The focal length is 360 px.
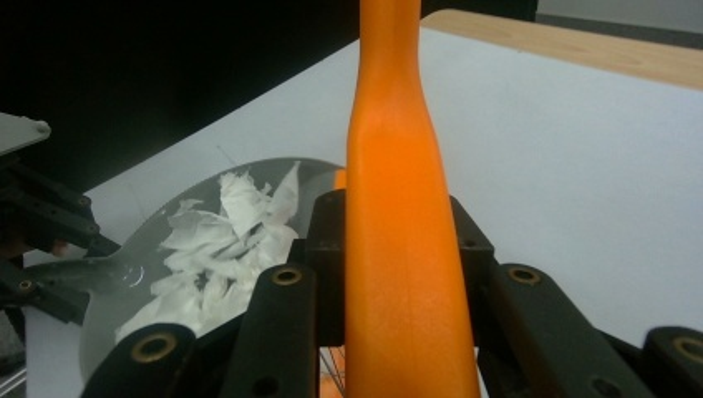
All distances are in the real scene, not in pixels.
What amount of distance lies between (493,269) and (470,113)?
0.272 m

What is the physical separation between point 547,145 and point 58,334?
0.383 m

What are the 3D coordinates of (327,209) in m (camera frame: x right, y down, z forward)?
(-0.006, 0.003, 0.096)

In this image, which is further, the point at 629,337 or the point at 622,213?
the point at 622,213

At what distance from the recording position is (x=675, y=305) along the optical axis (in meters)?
0.179

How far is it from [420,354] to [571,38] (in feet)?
1.512

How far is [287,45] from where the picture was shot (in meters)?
0.450

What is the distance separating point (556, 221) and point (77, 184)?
0.456m

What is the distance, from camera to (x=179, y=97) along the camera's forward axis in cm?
40.7

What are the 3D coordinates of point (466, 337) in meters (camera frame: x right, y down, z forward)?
(0.022, 0.026, 0.068)

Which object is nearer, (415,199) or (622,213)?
(415,199)

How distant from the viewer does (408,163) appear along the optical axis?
87 millimetres

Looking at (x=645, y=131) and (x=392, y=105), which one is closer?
(x=392, y=105)

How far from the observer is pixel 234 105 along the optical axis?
1.459ft

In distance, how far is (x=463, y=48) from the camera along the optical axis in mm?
397

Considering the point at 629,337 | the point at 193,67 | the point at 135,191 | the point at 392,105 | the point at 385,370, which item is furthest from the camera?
the point at 193,67

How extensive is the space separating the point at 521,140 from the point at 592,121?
0.184ft

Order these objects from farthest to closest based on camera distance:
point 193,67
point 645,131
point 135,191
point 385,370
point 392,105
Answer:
point 193,67, point 135,191, point 645,131, point 392,105, point 385,370

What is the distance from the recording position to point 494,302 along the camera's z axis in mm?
70

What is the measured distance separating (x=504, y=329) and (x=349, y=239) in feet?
0.115

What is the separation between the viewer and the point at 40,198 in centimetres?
24.1

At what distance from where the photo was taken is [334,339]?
0.079 meters

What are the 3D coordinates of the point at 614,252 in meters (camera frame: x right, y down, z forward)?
(0.151, 0.031, 0.204)
